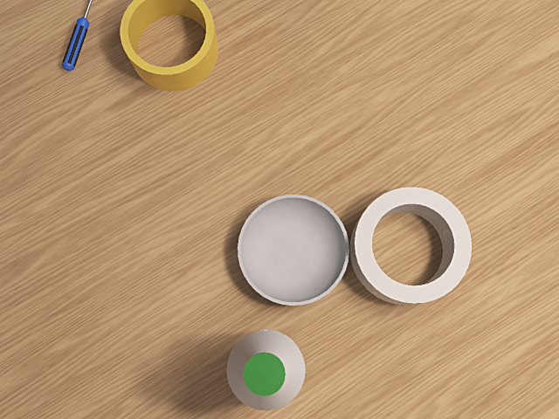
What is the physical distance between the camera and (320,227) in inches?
27.16

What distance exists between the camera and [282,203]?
68.1 cm

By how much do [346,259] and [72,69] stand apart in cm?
33.9

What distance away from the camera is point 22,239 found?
0.697 m

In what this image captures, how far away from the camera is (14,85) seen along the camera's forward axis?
72.4 cm

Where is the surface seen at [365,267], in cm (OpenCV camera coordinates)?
(7.9, 5.3, 64.4)

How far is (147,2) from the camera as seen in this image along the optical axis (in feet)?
2.274

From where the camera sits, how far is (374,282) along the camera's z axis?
0.642m

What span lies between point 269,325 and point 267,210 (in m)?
0.111

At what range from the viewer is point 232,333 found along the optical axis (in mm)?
682

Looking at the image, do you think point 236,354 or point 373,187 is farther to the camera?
point 373,187

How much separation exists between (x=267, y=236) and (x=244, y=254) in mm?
33

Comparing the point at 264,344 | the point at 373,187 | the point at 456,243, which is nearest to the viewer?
the point at 264,344

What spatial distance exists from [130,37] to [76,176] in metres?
0.149

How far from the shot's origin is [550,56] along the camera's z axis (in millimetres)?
728

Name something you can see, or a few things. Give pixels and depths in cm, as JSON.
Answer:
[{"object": "bottle", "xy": [265, 370], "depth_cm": 50.2}, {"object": "screwdriver", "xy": [76, 40], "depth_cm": 71.8}]

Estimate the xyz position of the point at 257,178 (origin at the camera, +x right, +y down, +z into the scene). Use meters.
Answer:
(-0.022, -0.031, 0.707)
